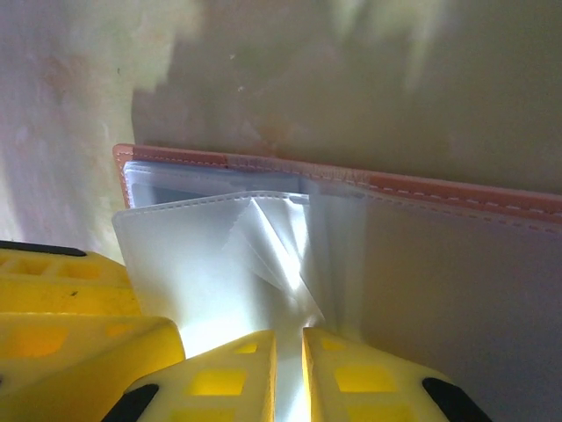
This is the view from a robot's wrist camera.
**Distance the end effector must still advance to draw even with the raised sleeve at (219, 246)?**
0.014 metres.

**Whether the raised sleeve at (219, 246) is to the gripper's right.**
No.

